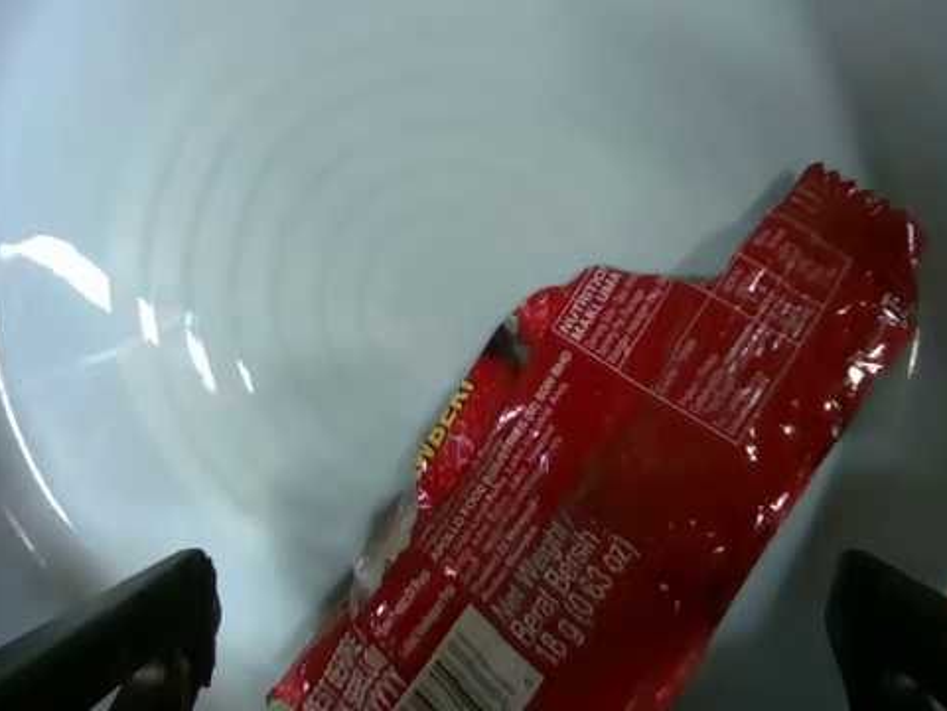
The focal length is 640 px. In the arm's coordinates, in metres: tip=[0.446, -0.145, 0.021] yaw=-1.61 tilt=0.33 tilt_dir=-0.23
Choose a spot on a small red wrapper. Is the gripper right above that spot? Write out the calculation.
Small red wrapper: at (663, 474)
Where the gripper would land: (521, 572)
Offset right in the picture ≈ 0.022 m
Offset up in the picture ≈ 0.015 m
Picture right, in the arm's axes = (cos(yaw), sin(yaw)) = (cos(-1.61), sin(-1.61)) = (-0.039, -0.999)
Picture up, in the arm's axes = (-sin(yaw), cos(yaw)) = (0.999, -0.039)
Move = offset right · picture right + offset up · picture up = 0.022 · (-0.039, -0.999) + 0.015 · (0.999, -0.039) = (0.014, -0.023) m
Target = tip + move = (0.446, -0.145) + (0.014, -0.023) = (0.460, -0.168) m
Distance to move = √(0.014² + (-0.023)²) = 0.027 m
Lined up (within 0.02 m)? 0.027 ≥ 0.02, so no
